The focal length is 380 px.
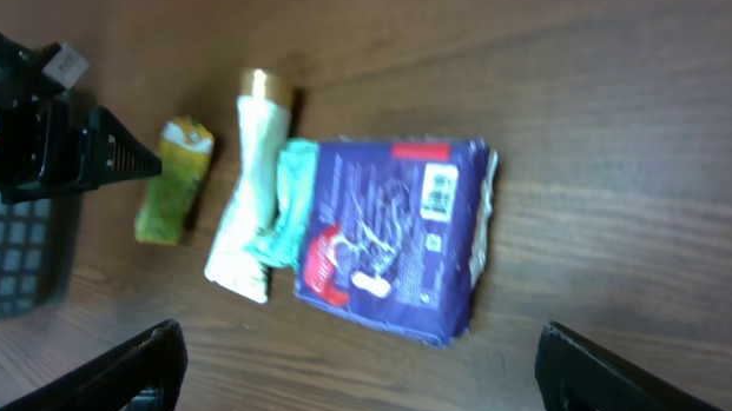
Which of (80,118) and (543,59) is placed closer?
(543,59)

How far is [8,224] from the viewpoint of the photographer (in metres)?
0.48

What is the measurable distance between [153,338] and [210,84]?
1.416 feet

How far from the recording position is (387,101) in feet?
1.08

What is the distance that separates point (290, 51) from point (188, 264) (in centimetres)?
26.3

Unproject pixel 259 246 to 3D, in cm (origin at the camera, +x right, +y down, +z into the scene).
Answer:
(-9.3, 3.6, 33.3)

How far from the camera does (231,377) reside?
382mm

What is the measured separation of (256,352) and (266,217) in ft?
0.44

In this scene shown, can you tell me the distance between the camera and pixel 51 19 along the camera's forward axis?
0.71 meters

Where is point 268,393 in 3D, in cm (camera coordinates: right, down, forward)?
(-9.2, 17.7, 35.7)

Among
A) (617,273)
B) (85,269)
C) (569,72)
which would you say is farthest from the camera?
(85,269)

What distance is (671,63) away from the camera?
9.31 inches

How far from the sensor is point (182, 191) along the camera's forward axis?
1.295 feet

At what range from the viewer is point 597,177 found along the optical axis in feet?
0.82

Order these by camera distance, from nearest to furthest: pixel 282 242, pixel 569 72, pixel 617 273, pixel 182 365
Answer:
1. pixel 182 365
2. pixel 617 273
3. pixel 569 72
4. pixel 282 242

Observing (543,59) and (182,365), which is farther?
(543,59)

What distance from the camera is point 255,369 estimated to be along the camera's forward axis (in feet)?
1.21

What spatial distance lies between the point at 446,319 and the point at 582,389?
0.16 m

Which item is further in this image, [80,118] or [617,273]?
[80,118]

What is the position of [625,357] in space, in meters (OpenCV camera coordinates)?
(0.155, 0.091, 0.231)

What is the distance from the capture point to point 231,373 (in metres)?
0.38

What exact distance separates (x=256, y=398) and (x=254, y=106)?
0.27m

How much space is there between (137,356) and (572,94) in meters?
0.28
